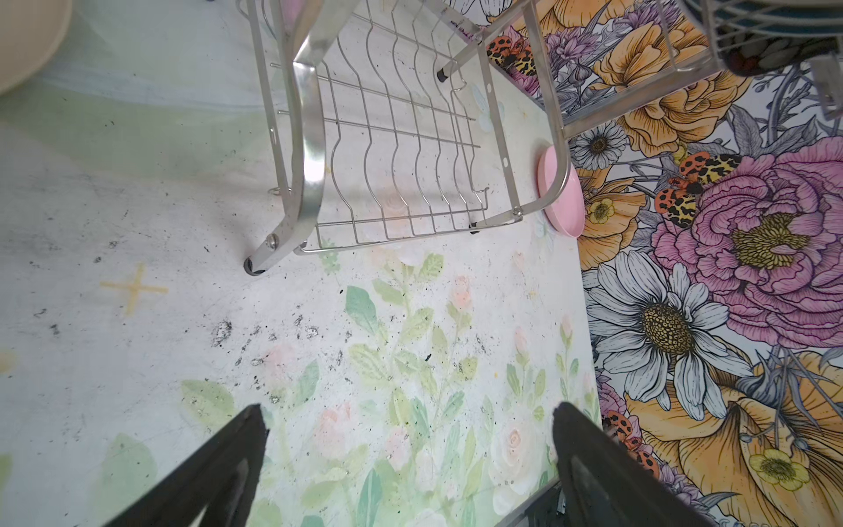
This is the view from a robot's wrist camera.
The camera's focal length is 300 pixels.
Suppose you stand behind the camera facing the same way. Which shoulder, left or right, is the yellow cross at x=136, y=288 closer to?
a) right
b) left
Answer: b
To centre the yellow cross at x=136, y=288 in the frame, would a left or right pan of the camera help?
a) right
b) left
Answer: b
